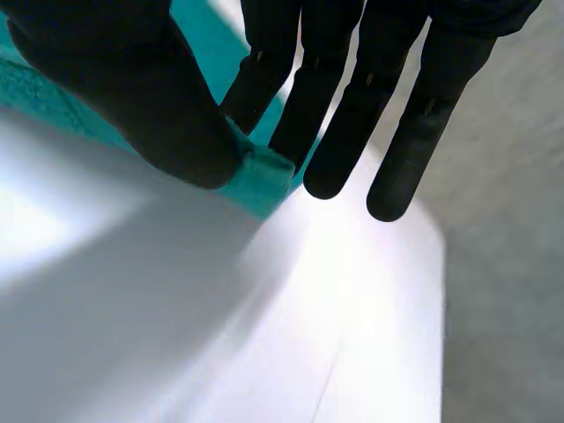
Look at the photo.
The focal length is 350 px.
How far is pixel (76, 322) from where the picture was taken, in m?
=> 0.173m
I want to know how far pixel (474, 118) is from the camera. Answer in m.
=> 0.533m
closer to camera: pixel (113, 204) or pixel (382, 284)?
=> pixel (113, 204)
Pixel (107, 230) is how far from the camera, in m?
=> 0.205m
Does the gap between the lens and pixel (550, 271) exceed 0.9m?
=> no
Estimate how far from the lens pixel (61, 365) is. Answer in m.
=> 0.162m
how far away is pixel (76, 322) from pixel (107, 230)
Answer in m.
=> 0.055m
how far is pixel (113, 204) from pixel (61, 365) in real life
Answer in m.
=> 0.096m
